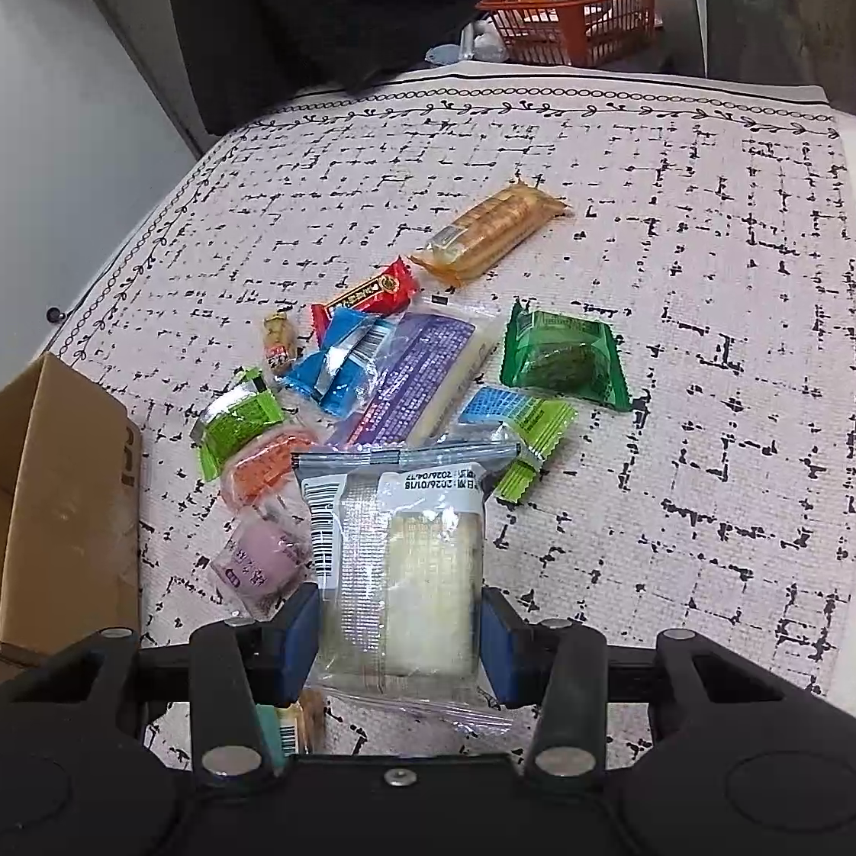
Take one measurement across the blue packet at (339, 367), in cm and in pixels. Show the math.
Physical size ≈ 6.3 cm
Edge pixels: (314, 401), (380, 316)
Size in the image = √((380 − 314)² + (401 − 316)²) = 108 px
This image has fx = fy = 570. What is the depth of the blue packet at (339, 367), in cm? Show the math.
Depth = focal length × physical size / size in the image = 570 × 6.3 / 108 = 33.2 cm
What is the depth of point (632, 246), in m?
0.296
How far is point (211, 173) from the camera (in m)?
0.535
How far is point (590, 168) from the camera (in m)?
0.344
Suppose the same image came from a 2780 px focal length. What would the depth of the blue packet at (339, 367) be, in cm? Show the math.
Depth = focal length × physical size / size in the image = 2780 × 6.3 / 108 = 162.2 cm
